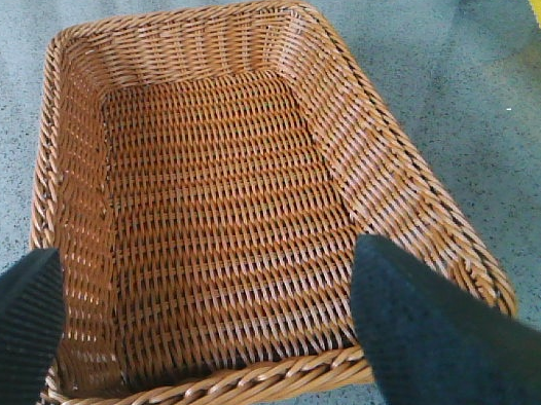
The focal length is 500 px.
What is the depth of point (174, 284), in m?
0.32
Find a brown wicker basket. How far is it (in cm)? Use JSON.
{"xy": [222, 149], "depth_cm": 40.5}
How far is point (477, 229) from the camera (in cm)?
35.8
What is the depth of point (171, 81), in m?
0.47
